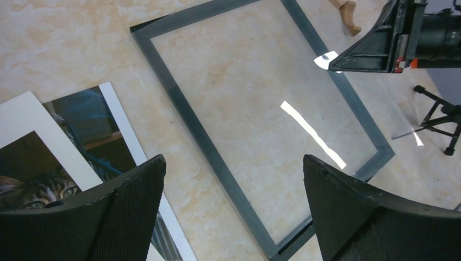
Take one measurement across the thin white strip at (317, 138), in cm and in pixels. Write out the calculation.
Actual size ≈ 17.2 cm
Endpoints: (283, 103), (345, 166)
Size in the image = √((345 - 283)² + (166 - 103)²) = 88 px
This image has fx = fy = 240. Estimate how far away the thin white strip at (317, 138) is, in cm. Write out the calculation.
Depth = focal length · actual size / size in the image = 240 · 17.2 / 88 = 46.9 cm
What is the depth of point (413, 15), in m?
0.302
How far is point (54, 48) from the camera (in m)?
0.340
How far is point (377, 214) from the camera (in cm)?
7.3
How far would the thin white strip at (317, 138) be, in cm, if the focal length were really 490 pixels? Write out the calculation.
Depth = focal length · actual size / size in the image = 490 · 17.2 / 88 = 95.8 cm
